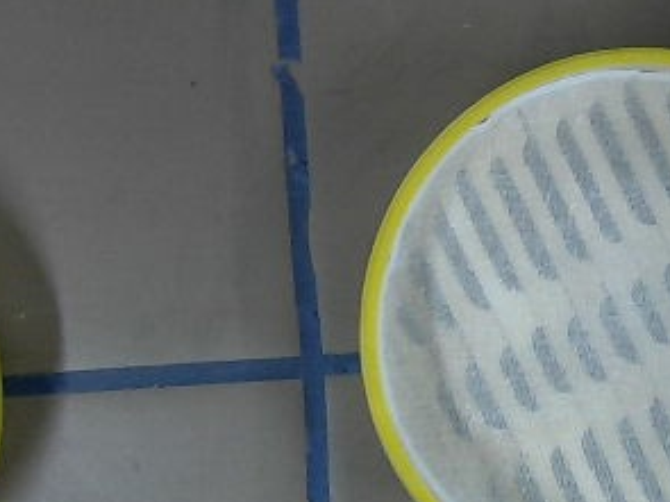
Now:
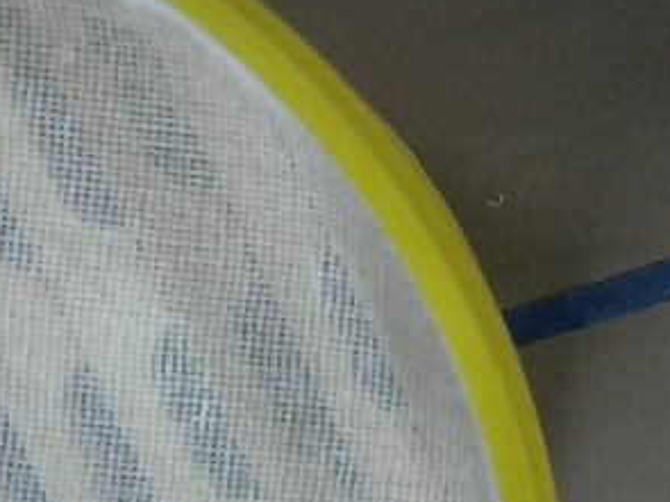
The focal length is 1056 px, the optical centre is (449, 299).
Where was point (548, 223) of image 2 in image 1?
[44, 333]
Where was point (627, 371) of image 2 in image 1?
[70, 421]
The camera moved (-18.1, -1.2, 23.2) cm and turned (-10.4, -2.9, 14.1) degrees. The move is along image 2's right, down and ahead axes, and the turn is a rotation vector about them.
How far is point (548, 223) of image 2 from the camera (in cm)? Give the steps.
Match in image 1: (44, 333)
Lens distortion: small
With the camera's turn undone = (44, 333) rotated by (10.4, 2.9, -14.1) degrees = (100, 234)
Shift in x = 100 - 548 = -448 px
Pixels from centre = 100 - 449 = -349 px
Depth = (focal length × move right - pixels from centre × move ahead) / shift = (1056 × (-18.1) - (-349) × 23.2) / (-448) = (-19113.6 - (-8096.8)) / (-448) = -11016.8 / (-448) = 24.6 cm
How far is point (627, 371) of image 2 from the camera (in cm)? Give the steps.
Match in image 1: (70, 421)
Lens distortion: small
With the camera's turn undone = (70, 421) rotated by (10.4, 2.9, -14.1) degrees = (150, 310)
Shift in x = 150 - 627 = -477 px
Pixels from centre = 150 - 449 = -299 px
Depth = (focal length × move right - pixels from centre × move ahead) / shift = (1056 × (-18.1) - (-299) × 23.2) / (-477) = (-19113.6 - (-6936.8)) / (-477) = -12176.8 / (-477) = 25.5 cm
